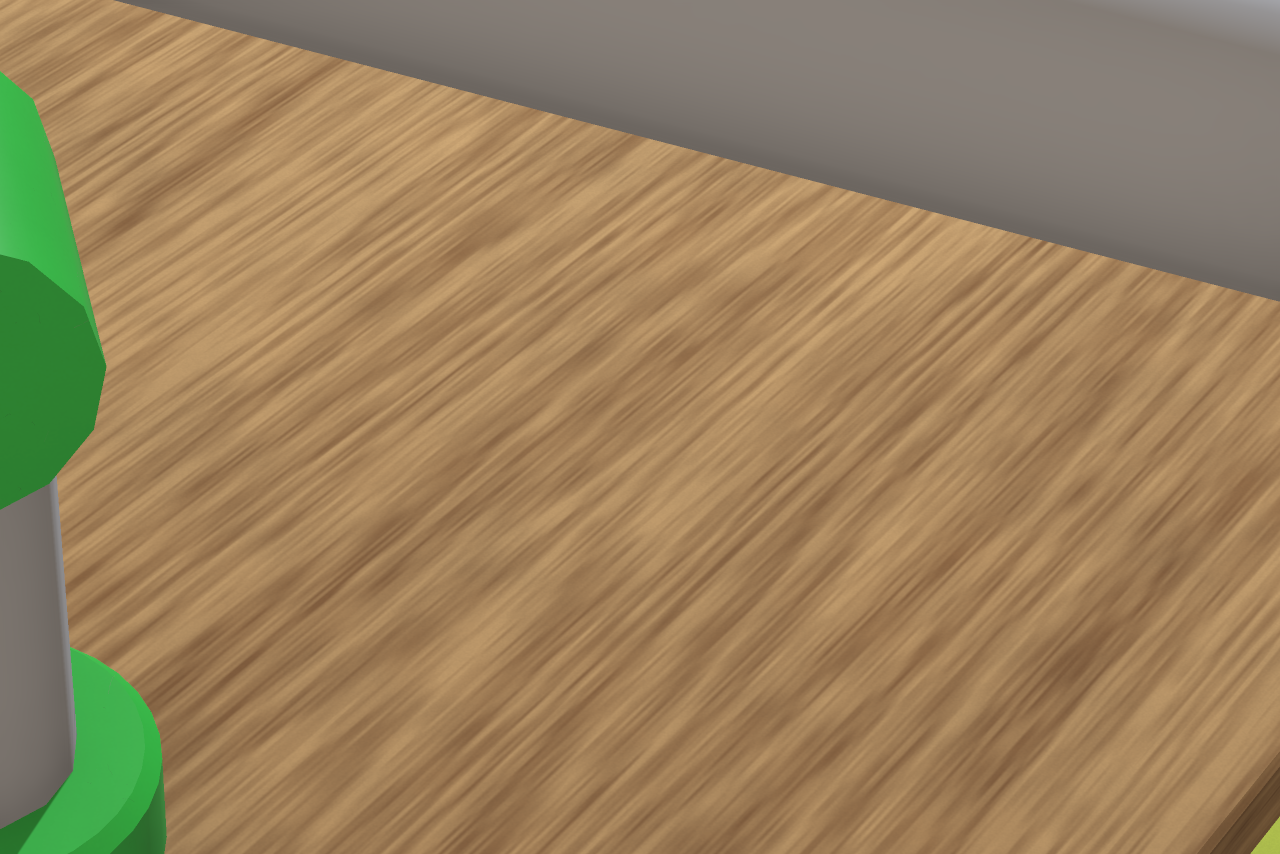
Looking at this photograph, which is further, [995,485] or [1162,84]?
[995,485]

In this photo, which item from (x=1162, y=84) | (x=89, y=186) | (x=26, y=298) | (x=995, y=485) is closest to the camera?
(x=1162, y=84)

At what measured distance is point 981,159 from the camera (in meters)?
0.598

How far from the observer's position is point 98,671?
2.771ft

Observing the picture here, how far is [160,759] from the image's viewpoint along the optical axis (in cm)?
82.6

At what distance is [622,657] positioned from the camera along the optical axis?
91.0 centimetres

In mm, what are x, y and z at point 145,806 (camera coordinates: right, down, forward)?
(-119, 92, 813)

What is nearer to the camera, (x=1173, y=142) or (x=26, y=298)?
(x=1173, y=142)

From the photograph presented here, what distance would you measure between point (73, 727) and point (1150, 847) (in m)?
0.274

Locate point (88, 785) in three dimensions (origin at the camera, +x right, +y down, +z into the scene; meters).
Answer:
(-0.133, 0.087, 0.813)

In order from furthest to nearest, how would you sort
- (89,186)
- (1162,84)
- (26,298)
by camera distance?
(89,186), (26,298), (1162,84)

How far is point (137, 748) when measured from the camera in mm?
823

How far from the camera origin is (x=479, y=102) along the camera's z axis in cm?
112.4

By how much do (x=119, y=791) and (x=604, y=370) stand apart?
0.828 feet

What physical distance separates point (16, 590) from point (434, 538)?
20.1cm

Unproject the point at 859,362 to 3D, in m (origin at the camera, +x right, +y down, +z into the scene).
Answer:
(0.067, -0.020, 1.019)

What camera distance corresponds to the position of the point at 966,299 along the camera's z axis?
1.048 meters

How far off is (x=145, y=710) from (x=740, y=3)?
317 millimetres

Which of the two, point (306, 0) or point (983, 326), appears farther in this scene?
point (983, 326)

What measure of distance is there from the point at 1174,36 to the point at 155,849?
14.24 inches

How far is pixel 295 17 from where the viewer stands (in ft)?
2.010

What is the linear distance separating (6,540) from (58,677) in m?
0.054

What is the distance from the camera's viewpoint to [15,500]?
725 millimetres
